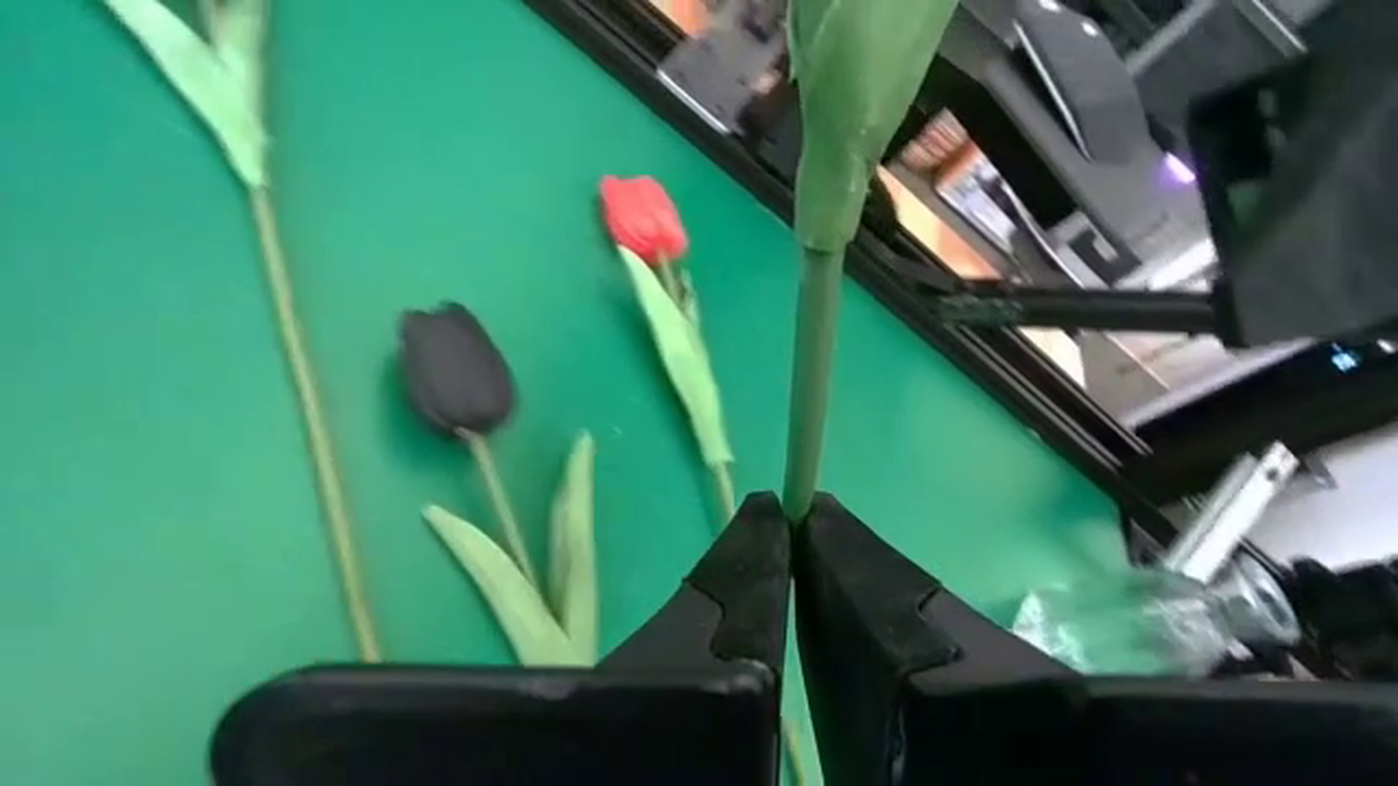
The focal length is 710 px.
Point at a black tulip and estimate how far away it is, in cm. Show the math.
Pixel: (453, 361)
Opposite edges: (406, 381), (504, 359)
Size in pixels = sqrt((504 - 406)**2 + (381 - 359)**2) = 100 px
Real size ~ 3.1 cm
Depth = focal length * real size / size in pixels = 710 * 3.1 / 100 = 22.0 cm
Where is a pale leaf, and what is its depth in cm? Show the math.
Pixel: (671, 328)
Opposite edges: (648, 266), (725, 461)
Size in pixels = sqrt((725 - 648)**2 + (461 - 266)**2) = 210 px
Real size ~ 9.4 cm
Depth = focal length * real size / size in pixels = 710 * 9.4 / 210 = 31.8 cm
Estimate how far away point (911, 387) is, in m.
0.439
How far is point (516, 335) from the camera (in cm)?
27.8
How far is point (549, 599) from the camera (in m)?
0.231
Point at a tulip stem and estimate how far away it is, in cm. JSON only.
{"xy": [472, 437], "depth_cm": 22.7}
